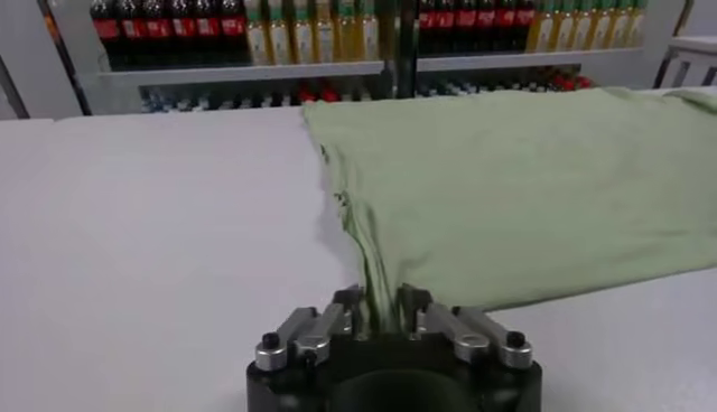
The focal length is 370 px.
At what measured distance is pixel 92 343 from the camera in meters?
0.20

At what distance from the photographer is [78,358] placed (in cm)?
19.1

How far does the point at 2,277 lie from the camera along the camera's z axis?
24.0cm

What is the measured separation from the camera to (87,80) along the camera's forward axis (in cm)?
110.0

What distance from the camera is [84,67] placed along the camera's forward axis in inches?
42.95
